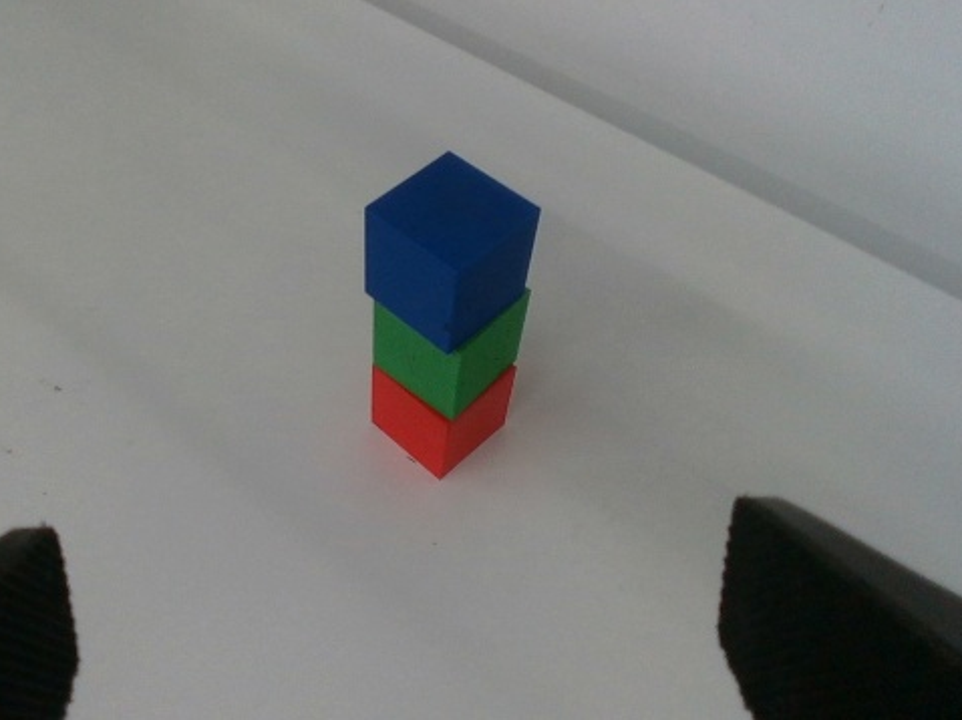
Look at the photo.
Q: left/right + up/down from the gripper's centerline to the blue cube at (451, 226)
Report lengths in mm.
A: Go 27 mm right and 0 mm up.
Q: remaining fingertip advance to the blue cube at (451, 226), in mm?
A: The blue cube at (451, 226): 247 mm.
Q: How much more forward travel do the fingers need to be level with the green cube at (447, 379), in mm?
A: The green cube at (447, 379): 264 mm.
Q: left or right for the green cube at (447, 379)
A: Right, judging by the image.
